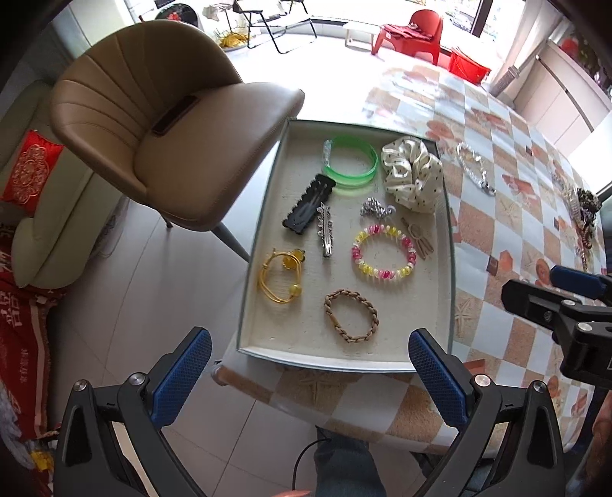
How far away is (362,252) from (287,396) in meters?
0.178

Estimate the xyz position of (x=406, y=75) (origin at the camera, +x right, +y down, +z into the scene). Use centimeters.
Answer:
(21.1, -40.3, 36.2)

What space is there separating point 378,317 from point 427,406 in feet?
0.415

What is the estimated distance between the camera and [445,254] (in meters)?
0.239

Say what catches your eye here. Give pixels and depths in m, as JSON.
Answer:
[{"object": "silver spiked clip", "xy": [325, 231], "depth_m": 0.257}, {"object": "table", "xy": [509, 245], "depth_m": 0.259}, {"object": "beige hair pin", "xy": [419, 239], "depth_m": 0.258}, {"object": "cream dotted scrunchie", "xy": [411, 174], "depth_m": 0.251}, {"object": "tan chair", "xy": [153, 126], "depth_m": 0.514}]

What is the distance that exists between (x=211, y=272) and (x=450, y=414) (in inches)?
35.73

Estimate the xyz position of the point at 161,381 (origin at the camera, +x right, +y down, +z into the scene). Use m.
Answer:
(-0.054, 0.044, 0.066)

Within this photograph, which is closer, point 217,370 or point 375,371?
point 375,371

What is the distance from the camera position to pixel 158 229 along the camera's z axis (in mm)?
922

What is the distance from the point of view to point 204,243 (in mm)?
893

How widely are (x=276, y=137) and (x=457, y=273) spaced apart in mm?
488

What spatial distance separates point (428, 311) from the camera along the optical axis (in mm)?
240

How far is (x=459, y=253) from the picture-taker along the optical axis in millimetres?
260

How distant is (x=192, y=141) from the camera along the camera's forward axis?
19.01 inches

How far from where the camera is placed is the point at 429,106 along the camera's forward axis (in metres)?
0.335

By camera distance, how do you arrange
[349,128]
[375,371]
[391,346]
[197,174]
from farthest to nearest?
1. [197,174]
2. [349,128]
3. [391,346]
4. [375,371]

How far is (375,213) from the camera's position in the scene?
26.7cm

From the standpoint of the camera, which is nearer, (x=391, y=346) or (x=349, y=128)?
(x=391, y=346)
